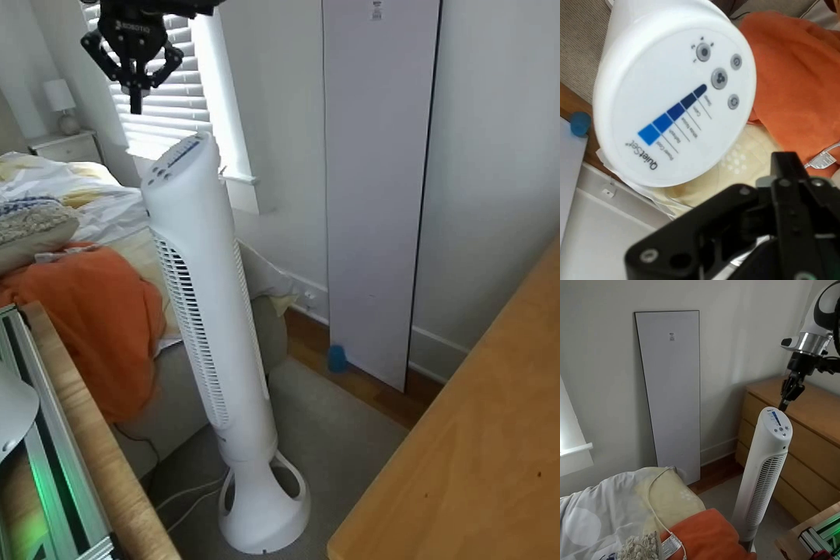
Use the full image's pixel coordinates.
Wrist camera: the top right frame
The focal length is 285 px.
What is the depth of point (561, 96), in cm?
109.9
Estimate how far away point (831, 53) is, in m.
0.559
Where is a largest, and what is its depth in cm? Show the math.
Position in the image: (719, 78)
Edges: (719, 68), (719, 89)
Size in pixels = 89 − 68 = 21 px
Real size ≈ 1.6 cm
Distance = focal length × real size / size in pixels = 285 × 1.6 / 21 = 21.7 cm
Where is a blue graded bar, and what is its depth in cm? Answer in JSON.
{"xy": [672, 114], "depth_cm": 20.1}
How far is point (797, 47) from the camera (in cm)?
59.7
